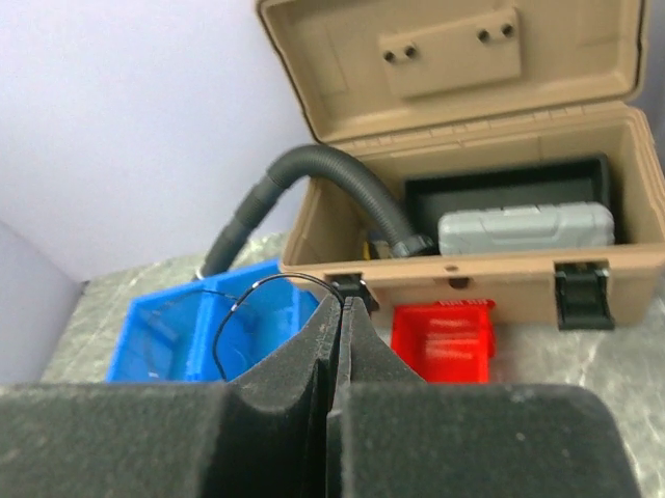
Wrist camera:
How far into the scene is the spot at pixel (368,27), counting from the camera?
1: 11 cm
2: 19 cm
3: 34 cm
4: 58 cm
4: 58 cm
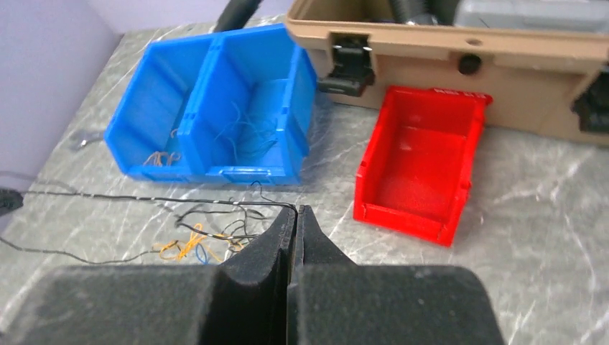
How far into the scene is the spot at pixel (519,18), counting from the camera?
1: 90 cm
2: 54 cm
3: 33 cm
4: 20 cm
3: 33 cm
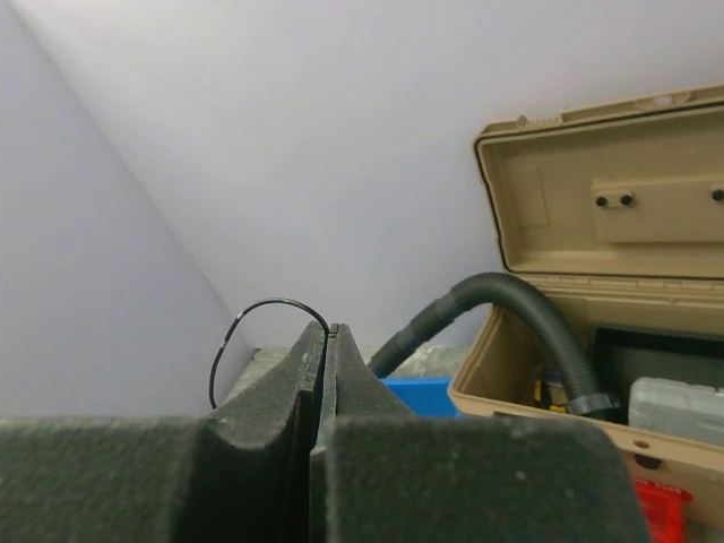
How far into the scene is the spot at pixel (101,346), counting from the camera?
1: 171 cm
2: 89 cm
2: 89 cm
